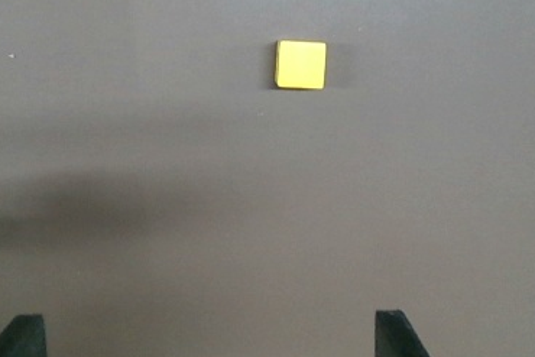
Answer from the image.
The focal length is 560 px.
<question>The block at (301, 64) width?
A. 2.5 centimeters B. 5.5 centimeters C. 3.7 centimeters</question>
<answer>B.</answer>
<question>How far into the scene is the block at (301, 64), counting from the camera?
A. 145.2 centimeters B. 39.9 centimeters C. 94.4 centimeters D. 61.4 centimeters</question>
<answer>D.</answer>
